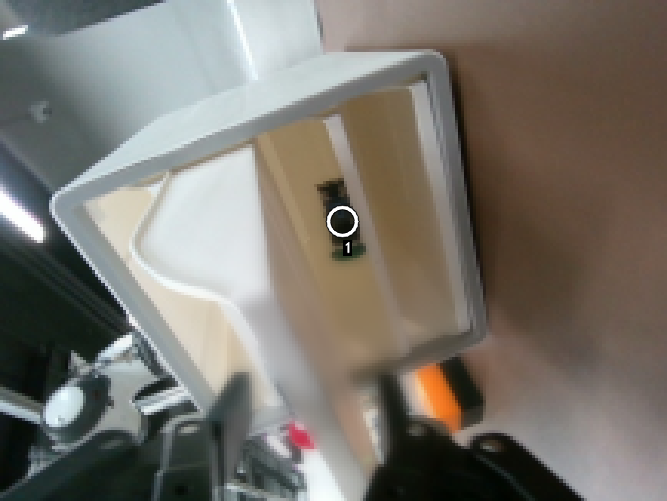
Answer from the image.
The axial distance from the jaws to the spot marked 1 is 0.24 m.
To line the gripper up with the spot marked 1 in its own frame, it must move 0.07 m up.
